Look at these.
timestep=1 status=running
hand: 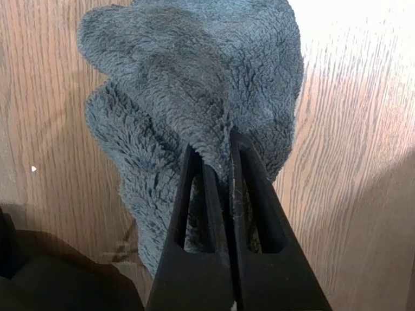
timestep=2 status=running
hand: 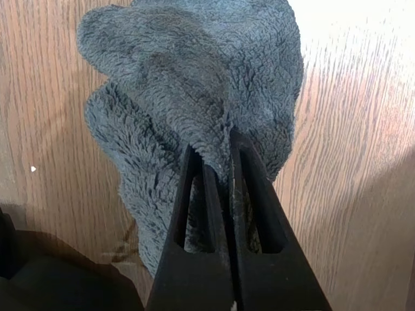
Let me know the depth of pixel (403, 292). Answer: 598 mm
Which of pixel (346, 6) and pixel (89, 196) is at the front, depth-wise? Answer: pixel (346, 6)
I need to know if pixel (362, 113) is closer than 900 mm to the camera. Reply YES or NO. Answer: YES
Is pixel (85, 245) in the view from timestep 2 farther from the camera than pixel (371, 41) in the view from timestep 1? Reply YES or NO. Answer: YES
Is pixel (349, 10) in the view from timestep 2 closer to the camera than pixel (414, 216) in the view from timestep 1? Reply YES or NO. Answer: YES
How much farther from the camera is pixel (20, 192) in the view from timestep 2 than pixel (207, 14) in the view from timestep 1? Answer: 350 mm
